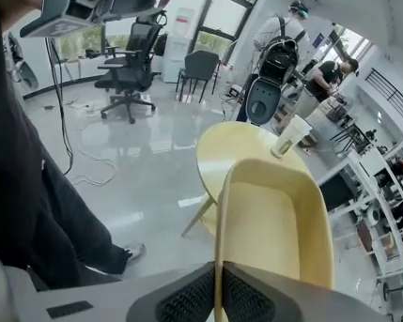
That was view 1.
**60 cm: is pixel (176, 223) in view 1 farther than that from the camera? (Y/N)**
Y

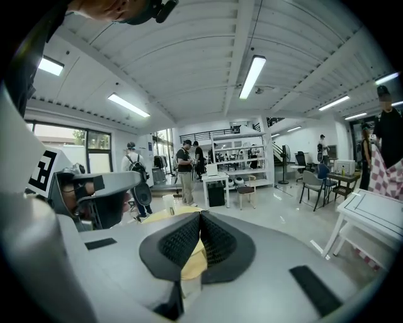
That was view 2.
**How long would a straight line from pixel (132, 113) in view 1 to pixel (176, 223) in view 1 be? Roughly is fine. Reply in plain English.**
Measured point to point, pixel (132, 113) in view 1 and pixel (176, 223) in view 1 are 150 cm apart.

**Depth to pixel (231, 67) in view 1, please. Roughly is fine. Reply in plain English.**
The range from the camera to pixel (231, 67) in view 1 is 273 cm.

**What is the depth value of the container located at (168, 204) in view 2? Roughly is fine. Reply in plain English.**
The camera sees the container located at (168, 204) in view 2 at a depth of 71 cm.

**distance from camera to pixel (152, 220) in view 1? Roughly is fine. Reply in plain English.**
The distance from the camera to pixel (152, 220) in view 1 comes out to 96 cm.

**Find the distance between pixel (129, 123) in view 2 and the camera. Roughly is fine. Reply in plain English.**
The distance between the lens and pixel (129, 123) in view 2 is 291 cm.

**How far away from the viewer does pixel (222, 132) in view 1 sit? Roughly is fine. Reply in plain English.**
Pixel (222, 132) in view 1 has a depth from the camera of 62 cm.

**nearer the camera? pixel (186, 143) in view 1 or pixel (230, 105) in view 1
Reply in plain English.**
For pixel (186, 143) in view 1 versus pixel (230, 105) in view 1, closer to the camera is pixel (186, 143) in view 1.

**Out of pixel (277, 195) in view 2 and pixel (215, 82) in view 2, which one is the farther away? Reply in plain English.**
Comparing pixel (277, 195) in view 2 with pixel (215, 82) in view 2, the object at greater depth is pixel (277, 195) in view 2.

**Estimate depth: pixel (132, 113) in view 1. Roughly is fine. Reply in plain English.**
The depth of pixel (132, 113) in view 1 is 176 cm.

